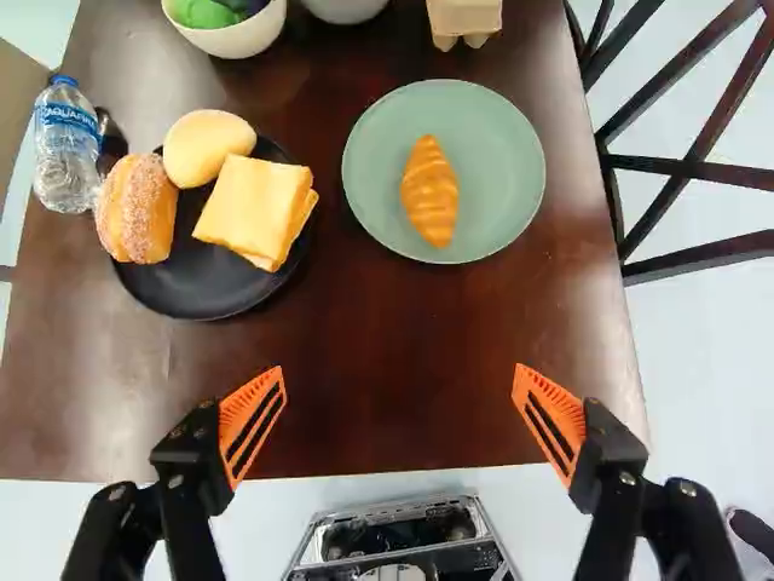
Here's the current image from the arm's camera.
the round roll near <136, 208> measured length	12.6 centimetres
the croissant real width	6.6 centimetres
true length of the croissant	13.2 centimetres
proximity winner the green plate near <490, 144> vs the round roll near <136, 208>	the round roll
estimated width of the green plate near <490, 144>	25.4 centimetres
